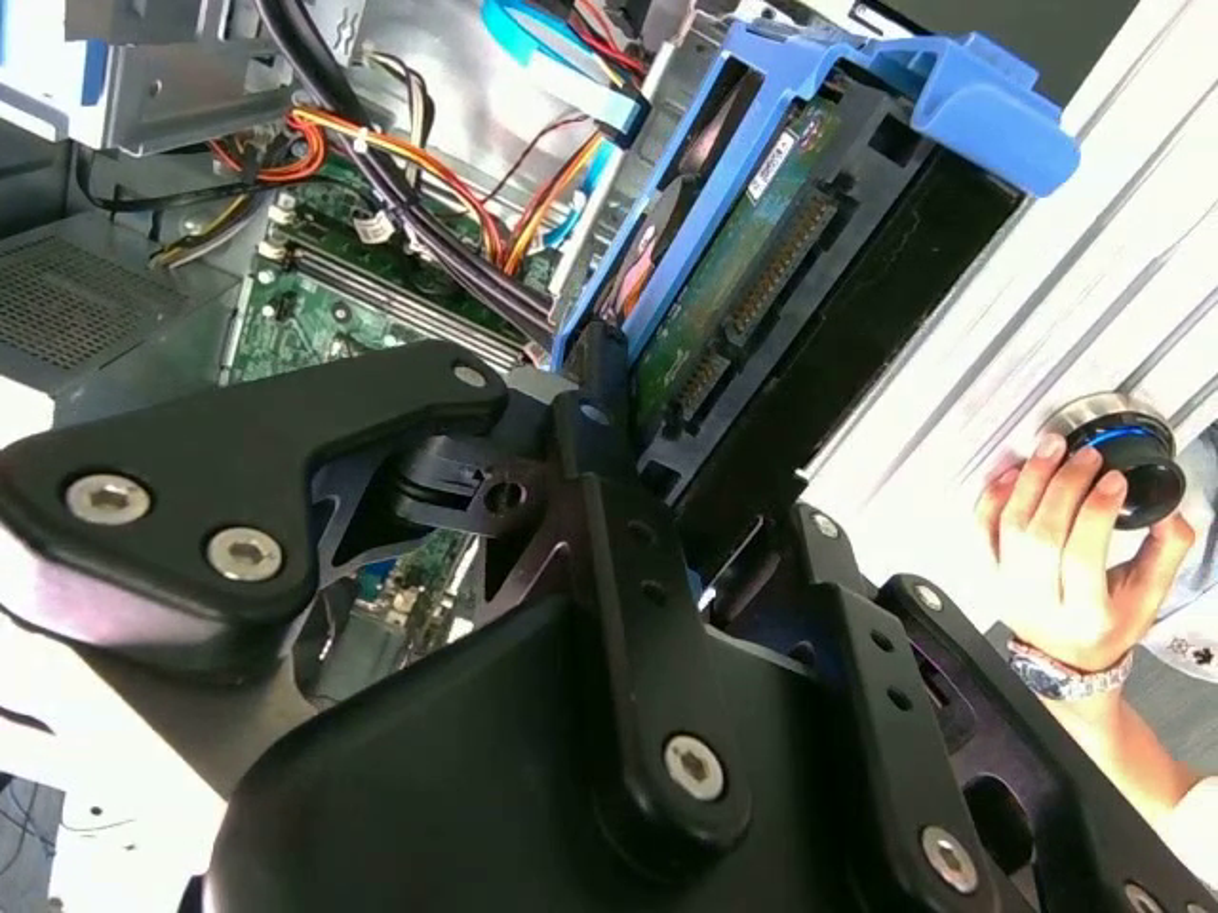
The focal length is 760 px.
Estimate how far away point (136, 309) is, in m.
0.356
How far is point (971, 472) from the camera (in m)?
0.457
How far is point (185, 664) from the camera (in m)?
0.065
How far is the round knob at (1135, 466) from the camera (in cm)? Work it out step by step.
Real size ~ 7.5 cm
Endpoints: (1084, 395), (1169, 513)
Apparent size = sqrt((1169 - 1084)**2 + (513 - 395)**2) = 145 px
Depth = focal length * real size / apparent size = 760 * 7.5 / 145 = 39.3 cm
